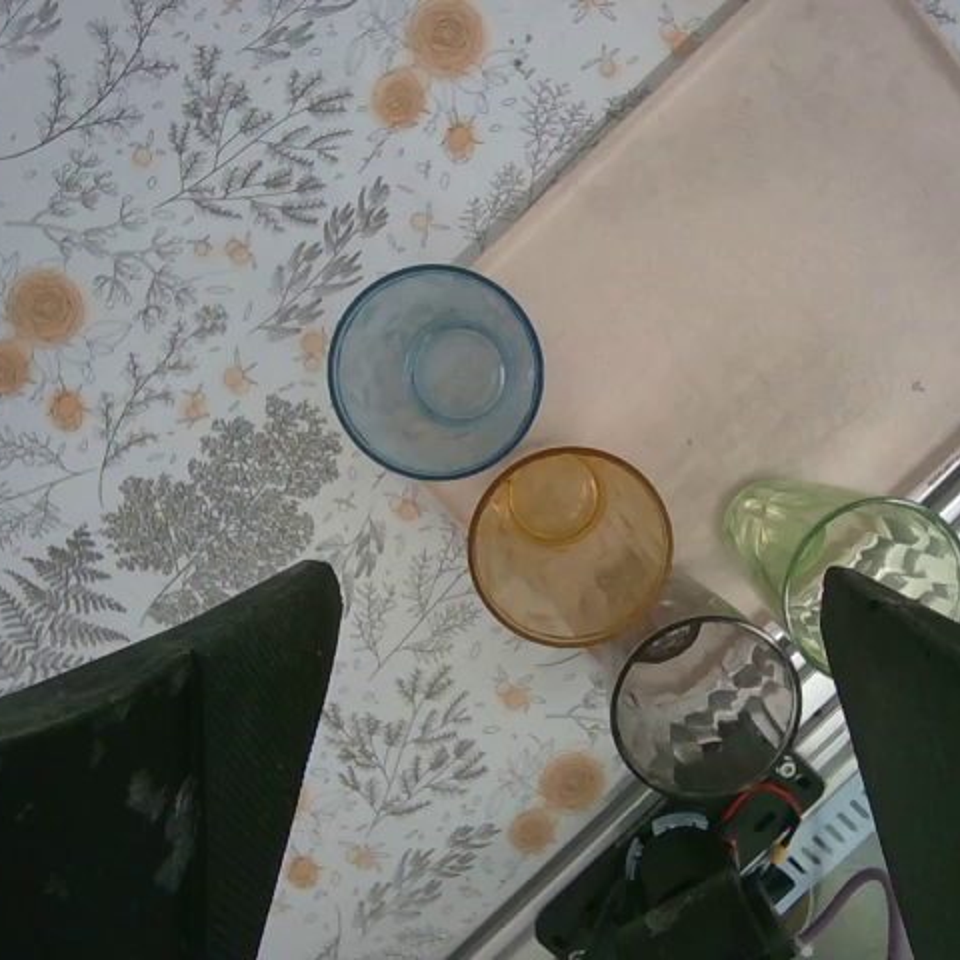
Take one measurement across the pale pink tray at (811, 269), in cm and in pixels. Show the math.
Actual span ≈ 27.4 cm
Edge pixels: (625, 124), (943, 464)
Span in pixels = √((943 - 625)² + (464 - 124)²) = 466 px
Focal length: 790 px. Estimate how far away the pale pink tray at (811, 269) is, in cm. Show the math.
Distance from the camera = focal length × actual span / span in pixels = 790 × 27.4 / 466 = 46.5 cm
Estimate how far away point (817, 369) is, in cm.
45.7
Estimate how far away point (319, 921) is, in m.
0.49
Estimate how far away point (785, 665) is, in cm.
33.5
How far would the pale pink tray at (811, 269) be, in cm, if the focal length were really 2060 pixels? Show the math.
Distance from the camera = focal length × actual span / span in pixels = 2060 × 27.4 / 466 = 121.1 cm
